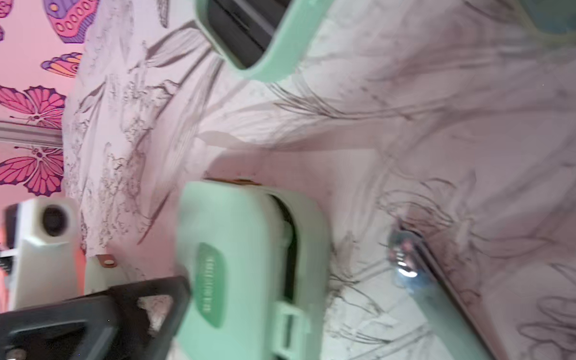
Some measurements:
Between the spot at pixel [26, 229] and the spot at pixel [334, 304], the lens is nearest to the spot at pixel [334, 304].
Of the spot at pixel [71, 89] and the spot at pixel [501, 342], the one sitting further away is the spot at pixel [71, 89].
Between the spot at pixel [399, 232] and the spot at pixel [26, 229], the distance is 0.22m.
